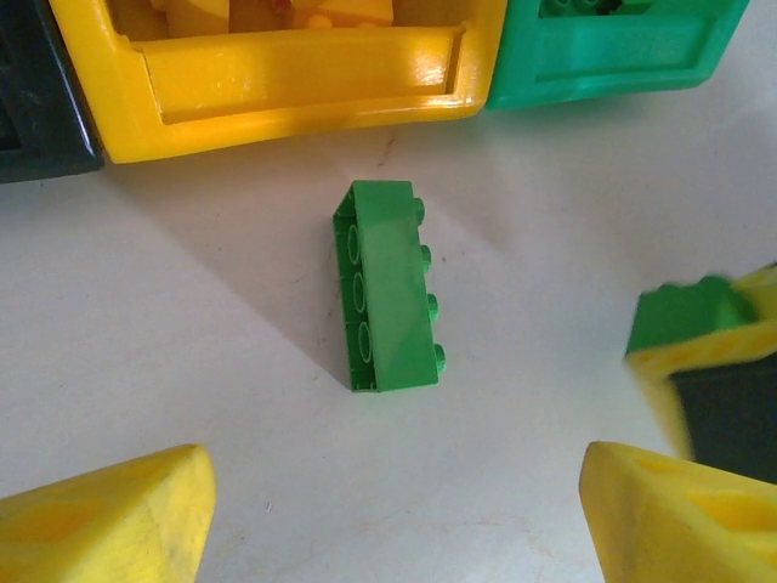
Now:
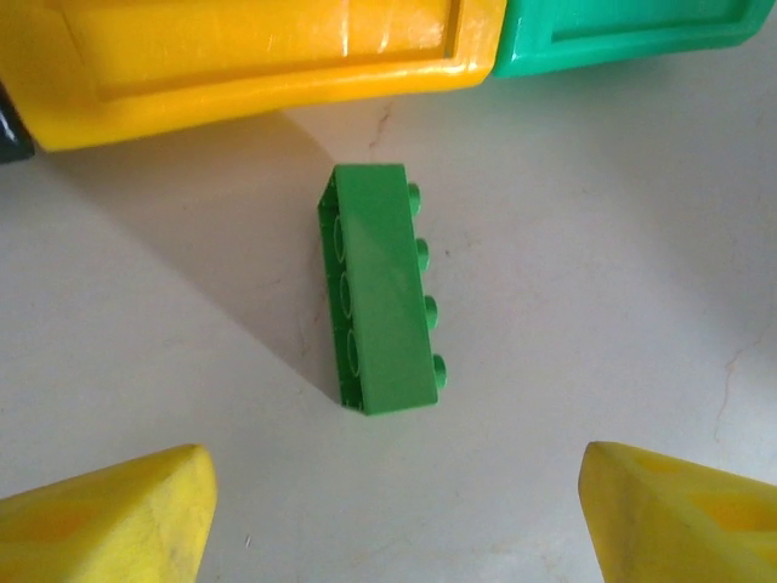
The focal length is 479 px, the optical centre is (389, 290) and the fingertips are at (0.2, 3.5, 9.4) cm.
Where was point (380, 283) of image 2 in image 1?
[389, 279]
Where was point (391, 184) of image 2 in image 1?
[400, 197]
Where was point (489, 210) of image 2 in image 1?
[482, 223]
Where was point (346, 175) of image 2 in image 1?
[362, 189]
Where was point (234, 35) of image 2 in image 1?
[275, 73]
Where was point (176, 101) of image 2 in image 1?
[224, 125]
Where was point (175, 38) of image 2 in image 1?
[227, 74]
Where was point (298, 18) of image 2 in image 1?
[325, 60]
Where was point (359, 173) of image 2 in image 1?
[373, 187]
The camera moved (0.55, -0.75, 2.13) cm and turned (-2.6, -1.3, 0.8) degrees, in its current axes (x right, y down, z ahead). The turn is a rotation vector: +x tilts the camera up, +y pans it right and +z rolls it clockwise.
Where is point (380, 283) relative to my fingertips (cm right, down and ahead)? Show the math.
In image 1: (389, 279)
Lens distortion: small
With the camera's turn undone = (389, 279) rotated by (2.6, 1.3, -0.8) degrees = (400, 257)
Shift in y = 257 - 283 = -26 px
Pixels from centre = 257 - 290 = -33 px
Depth = (focal length * move down - pixels from centre * move ahead) / shift = (479 * (-0.75) - (-33) * 2.13) / (-26) = (-359.25 - (-70.29)) / (-26) = -288.96 / (-26) = 11.1 cm
Right of the camera = (x - centre x) * depth / focal length = (380 - 389) * 11.1 / 479 = -0.2 cm
Down from the camera = (y - centre y) * depth / focal length = (283 - 290) * 11.1 / 479 = -0.2 cm
Offset = (right, down, depth) - fingertips = (-0.2, -0.2, 11.1) - (0.2, 3.5, 9.4) = (-0.4, -3.7, 1.7) cm
Would closing now pinch that exact spot? no
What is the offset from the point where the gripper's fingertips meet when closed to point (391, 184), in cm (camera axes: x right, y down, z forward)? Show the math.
In image 1: (400, 197)
Lens distortion: small
With the camera's turn undone = (400, 197) rotated by (2.6, 1.3, -0.8) degrees = (410, 174)
Shift in x = 410 - 391 = 19 px
Pixels from centre = 410 - 389 = 21 px
Depth = (focal length * move right - pixels from centre * move ahead) / shift = (479 * 0.55 - 21 * 2.13) / 19 = (263.45 - 44.73) / 19 = 218.72 / 19 = 11.5 cm
Right of the camera = (x - centre x) * depth / focal length = (391 - 389) * 11.5 / 479 = 0.0 cm
Down from the camera = (y - centre y) * depth / focal length = (184 - 290) * 11.5 / 479 = -2.5 cm
Offset = (right, down, depth) - fingertips = (0.0, -2.5, 11.5) - (0.2, 3.5, 9.4) = (-0.2, -6.0, 2.1) cm
Would closing now pinch that exact spot? no
